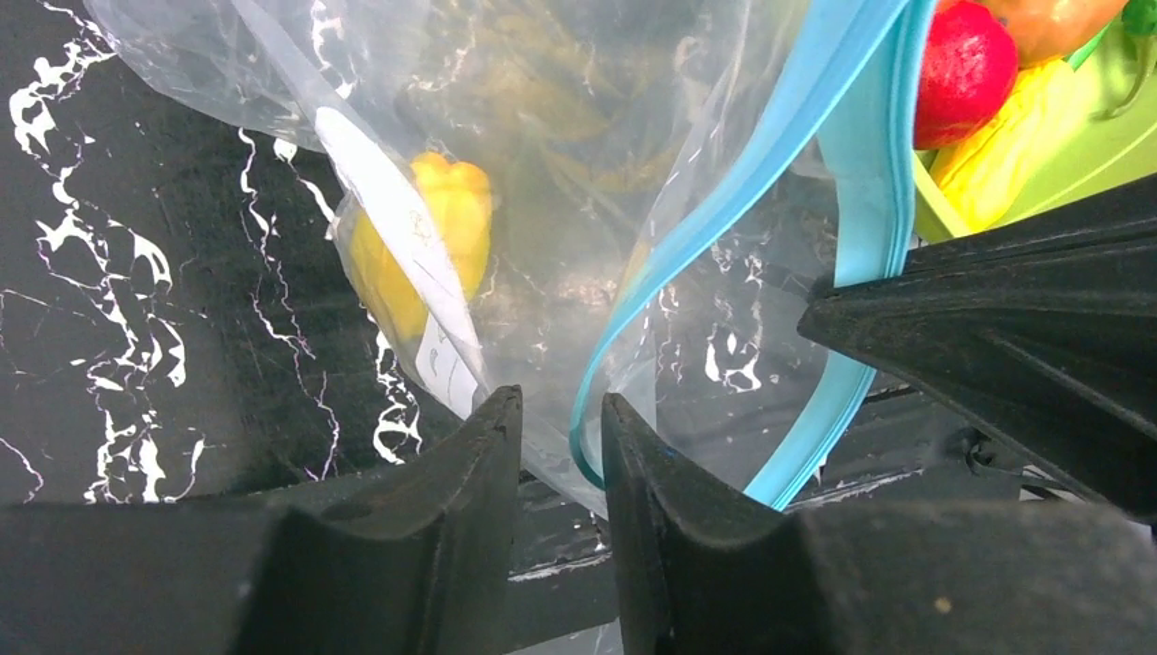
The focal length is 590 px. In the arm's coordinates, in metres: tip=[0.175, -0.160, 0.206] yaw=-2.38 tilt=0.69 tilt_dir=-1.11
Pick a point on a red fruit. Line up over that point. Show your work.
Red fruit: pixel (970, 67)
Going straight down, the gripper lands at: (481, 291)
Offset right in the image ≈ 0.236 m
Offset up in the image ≈ 0.115 m
Image right, in the arm's axes = (cos(yaw), sin(yaw)) = (cos(-2.38), sin(-2.38)) = (-0.724, -0.690)
Image up, in the arm's axes = (-sin(yaw), cos(yaw)) = (0.690, -0.724)
Move = offset right × image right + offset up × image up = 0.236 × (-0.724, -0.690) + 0.115 × (0.690, -0.724) = (-0.092, -0.246) m
Goal = tip + move = (0.175, -0.160) + (-0.092, -0.246) = (0.083, -0.406) m
Distance to move = √((-0.092)² + (-0.246)²) = 0.263 m
Already lined up (within 0.02 m)? 0.263 ≥ 0.02, so no
